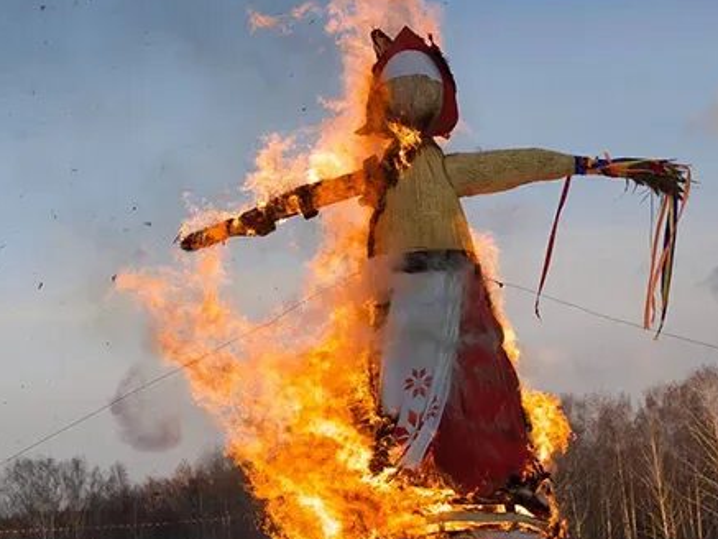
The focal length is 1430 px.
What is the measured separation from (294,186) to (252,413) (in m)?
2.56

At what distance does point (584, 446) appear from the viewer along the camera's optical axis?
245 ft

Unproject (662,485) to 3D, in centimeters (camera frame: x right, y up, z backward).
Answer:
(1412, -1004, -6587)

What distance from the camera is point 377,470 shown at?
46.6ft

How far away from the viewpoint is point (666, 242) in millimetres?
16111

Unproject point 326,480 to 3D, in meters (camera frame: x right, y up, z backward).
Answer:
(-0.34, -2.17, -14.59)

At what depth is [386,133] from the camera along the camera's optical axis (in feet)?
51.2

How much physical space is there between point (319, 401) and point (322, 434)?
0.39 m

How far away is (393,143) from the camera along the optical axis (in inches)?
608

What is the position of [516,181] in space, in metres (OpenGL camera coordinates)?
(1.74, 0.96, -15.82)

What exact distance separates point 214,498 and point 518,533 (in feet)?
212

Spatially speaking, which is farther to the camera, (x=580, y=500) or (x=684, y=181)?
(x=580, y=500)

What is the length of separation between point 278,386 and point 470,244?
2.57 m

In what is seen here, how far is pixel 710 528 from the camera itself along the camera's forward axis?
6905 cm

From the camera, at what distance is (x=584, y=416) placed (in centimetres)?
7744

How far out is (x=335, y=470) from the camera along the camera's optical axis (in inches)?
571

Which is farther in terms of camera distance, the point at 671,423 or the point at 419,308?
the point at 671,423

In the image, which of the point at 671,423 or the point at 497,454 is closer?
the point at 497,454

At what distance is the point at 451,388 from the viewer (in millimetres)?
14441

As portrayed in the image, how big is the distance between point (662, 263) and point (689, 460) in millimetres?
56624

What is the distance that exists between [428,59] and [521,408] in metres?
3.96
